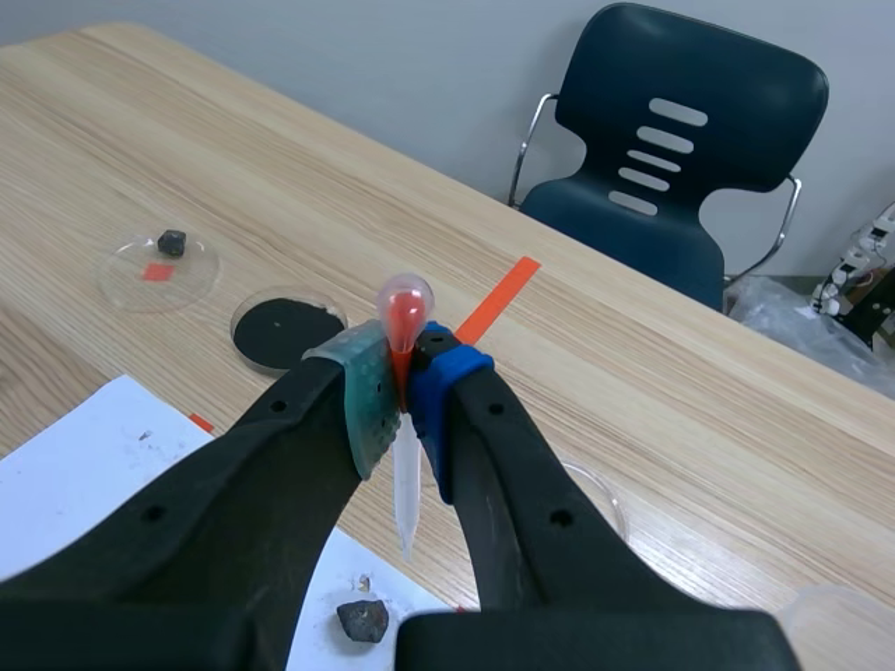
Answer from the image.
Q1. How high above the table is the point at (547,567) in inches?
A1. 11.4

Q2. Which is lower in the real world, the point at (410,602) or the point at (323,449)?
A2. point at (410,602)

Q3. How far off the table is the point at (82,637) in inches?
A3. 11.6

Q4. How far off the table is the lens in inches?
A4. 13.7

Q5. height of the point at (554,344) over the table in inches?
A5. 0.0

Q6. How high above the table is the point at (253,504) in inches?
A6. 10.8

